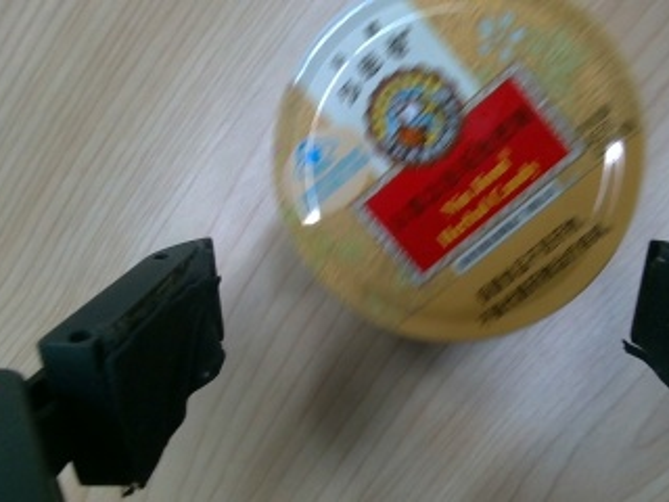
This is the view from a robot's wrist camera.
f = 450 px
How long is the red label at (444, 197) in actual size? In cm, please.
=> Looks like 3.5 centimetres.
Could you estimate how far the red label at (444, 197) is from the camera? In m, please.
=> It's about 0.084 metres away.
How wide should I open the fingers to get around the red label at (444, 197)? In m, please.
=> 0.014 metres
